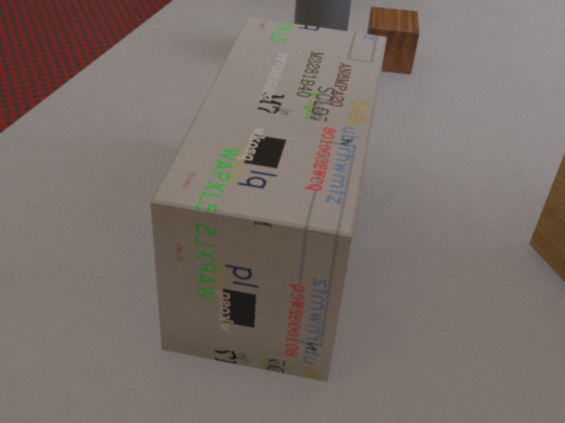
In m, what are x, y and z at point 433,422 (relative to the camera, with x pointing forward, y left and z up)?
(0.245, -0.052, -0.072)

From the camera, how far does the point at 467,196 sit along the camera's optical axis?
1.118ft

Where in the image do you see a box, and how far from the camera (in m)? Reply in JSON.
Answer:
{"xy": [267, 200], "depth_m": 0.218}

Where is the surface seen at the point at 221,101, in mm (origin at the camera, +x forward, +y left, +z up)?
(258, 22, 40)

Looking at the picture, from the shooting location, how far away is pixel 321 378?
0.832ft

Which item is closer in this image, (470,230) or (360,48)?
(360,48)

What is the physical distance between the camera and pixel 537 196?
1.131 feet

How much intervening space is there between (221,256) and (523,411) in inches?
4.76

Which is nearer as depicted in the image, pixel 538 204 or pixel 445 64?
pixel 538 204

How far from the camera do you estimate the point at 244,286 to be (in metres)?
0.23

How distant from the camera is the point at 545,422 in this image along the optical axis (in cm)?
24.8

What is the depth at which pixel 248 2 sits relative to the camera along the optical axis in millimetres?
489

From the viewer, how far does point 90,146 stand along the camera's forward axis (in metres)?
0.35

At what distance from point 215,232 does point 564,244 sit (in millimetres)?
154

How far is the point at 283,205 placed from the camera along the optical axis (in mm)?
216

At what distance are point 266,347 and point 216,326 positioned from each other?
0.02 m

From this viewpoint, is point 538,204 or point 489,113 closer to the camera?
point 538,204

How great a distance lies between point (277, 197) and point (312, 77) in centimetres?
7.4
